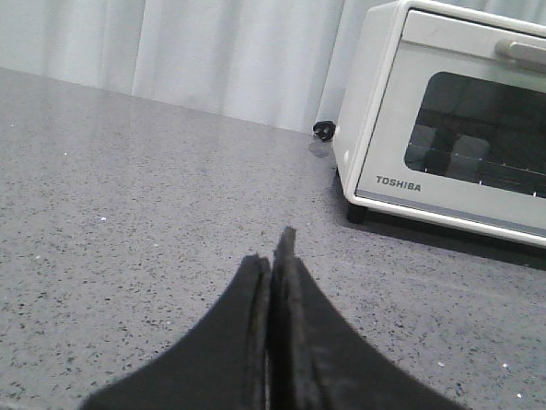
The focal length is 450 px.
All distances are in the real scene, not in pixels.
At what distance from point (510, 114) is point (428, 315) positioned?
189 mm

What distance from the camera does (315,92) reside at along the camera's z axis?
0.760m

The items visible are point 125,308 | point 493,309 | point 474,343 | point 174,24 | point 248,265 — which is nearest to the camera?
point 248,265

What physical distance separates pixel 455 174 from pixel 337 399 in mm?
377

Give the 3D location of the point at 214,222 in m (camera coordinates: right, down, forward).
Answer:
(-0.049, 0.015, 0.384)

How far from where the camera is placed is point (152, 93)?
771 mm

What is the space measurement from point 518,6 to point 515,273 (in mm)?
477

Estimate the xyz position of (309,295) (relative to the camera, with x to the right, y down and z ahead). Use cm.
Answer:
(0.8, 1.9, 9.8)

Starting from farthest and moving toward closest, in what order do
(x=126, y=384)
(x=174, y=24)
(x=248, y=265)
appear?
(x=174, y=24) → (x=248, y=265) → (x=126, y=384)

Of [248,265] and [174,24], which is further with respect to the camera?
[174,24]

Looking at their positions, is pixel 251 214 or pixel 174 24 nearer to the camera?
pixel 251 214

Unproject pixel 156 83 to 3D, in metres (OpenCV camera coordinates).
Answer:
(-0.197, -0.207, 0.764)

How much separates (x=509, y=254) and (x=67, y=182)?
1.378ft

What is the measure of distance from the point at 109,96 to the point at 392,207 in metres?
0.538

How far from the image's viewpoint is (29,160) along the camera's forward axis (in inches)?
16.86

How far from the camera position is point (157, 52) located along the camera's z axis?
2.444 ft

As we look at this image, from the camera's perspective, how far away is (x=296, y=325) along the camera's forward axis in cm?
8.5

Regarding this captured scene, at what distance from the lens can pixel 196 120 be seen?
71.4 centimetres

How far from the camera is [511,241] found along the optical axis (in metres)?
0.440

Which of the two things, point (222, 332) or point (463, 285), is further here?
point (463, 285)

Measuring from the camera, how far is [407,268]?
37.7cm

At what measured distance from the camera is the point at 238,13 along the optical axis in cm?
71.8
